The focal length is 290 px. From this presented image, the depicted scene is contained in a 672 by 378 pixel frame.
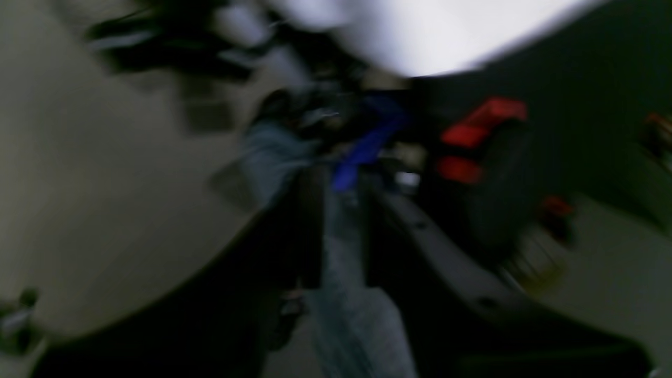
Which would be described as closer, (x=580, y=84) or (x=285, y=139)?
(x=580, y=84)

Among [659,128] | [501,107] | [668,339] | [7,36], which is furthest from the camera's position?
[668,339]

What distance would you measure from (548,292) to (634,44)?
157.5 centimetres

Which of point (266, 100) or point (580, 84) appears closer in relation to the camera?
point (580, 84)

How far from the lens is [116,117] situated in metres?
0.883

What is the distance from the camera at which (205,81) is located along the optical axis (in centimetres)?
89.4

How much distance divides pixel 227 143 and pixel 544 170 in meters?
0.970

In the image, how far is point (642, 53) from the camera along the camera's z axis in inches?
11.83

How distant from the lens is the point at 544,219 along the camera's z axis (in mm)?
493

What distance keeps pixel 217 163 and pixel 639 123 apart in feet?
3.696

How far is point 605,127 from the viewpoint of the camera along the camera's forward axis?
1.230 feet

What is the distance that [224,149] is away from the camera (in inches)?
42.17

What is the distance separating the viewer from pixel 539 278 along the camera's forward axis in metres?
1.517

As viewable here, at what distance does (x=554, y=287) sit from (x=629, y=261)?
1.205 feet

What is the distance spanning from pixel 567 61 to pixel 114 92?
41.66 inches

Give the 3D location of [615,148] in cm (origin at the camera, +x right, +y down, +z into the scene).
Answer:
(43.3, -6.3, 44.1)

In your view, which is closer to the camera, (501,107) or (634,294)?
(501,107)

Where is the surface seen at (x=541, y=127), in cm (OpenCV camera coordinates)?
(22.0, -6.6, 30.7)

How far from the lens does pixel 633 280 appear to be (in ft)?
4.438

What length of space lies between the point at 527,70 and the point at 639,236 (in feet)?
6.099

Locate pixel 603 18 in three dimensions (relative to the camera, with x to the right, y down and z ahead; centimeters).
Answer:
(22.6, -14.5, 23.9)

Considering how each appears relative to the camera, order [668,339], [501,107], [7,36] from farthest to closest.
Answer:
[668,339] → [7,36] → [501,107]

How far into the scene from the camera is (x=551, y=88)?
27.0 centimetres
